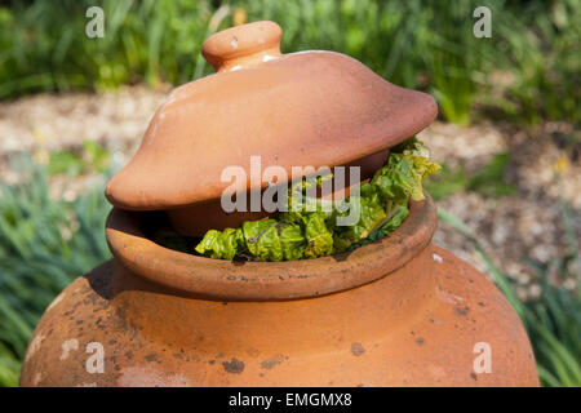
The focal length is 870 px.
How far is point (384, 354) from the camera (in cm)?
65.8
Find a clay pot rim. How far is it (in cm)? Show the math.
Location: (266, 271)
Endpoints: (122, 263), (429, 243)
Apparent size = √((429 - 122)² + (263 - 243)²) = 308 px
Physical size ≈ 22.9 cm
Depth = focal length · physical size / apparent size = 870 · 22.9 / 308 = 64.7 cm
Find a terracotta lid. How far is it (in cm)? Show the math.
Location: (264, 120)
Endpoints: (111, 180), (426, 94)
Apparent size = √((426 - 111)² + (180 - 94)²) = 327 px
Physical size ≈ 25.4 cm
Depth = focal length · physical size / apparent size = 870 · 25.4 / 327 = 67.6 cm
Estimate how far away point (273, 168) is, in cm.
63.2
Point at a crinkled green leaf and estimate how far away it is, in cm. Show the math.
Location: (323, 221)
Endpoints: (204, 254), (439, 167)
Apparent size = √((439 - 204)² + (254 - 167)²) = 251 px
Physical size ≈ 19.4 cm
Depth = focal length · physical size / apparent size = 870 · 19.4 / 251 = 67.2 cm
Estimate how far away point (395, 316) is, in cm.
67.6
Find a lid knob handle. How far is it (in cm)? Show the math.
Location: (243, 45)
Endpoints: (204, 56), (282, 35)
Apparent size = √((282 - 204)² + (56 - 35)²) = 81 px
Physical size ≈ 6.7 cm
Depth = focal length · physical size / apparent size = 870 · 6.7 / 81 = 72.0 cm
